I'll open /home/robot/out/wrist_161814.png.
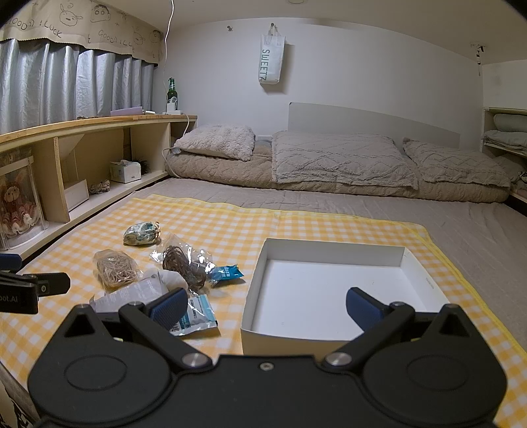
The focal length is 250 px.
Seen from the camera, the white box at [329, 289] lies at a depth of 42.8 cm.
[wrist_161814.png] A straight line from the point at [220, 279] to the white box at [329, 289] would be 19.9 cm long.
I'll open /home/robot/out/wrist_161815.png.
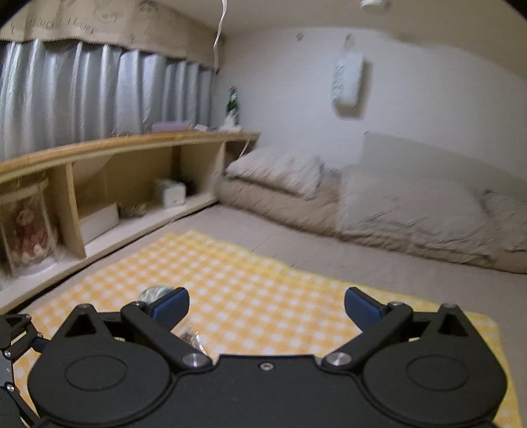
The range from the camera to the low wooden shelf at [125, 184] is 83.2 cm.
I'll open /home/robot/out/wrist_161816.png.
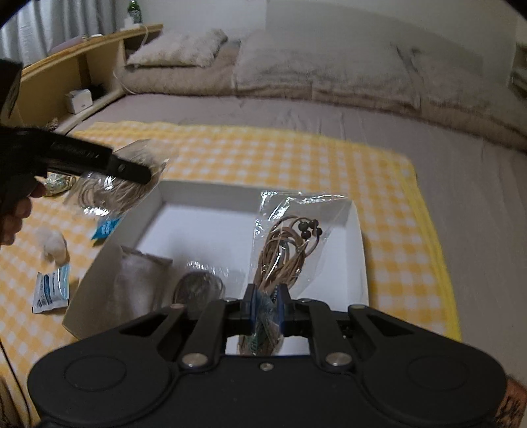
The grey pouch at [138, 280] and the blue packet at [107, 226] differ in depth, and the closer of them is the grey pouch.
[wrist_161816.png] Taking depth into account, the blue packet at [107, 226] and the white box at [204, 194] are 17.4 cm apart.
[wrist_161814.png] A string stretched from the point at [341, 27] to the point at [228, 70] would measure 74.6 cm.
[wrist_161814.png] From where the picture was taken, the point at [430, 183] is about 100.6 cm away.
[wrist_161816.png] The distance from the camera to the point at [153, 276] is 27.2 cm.
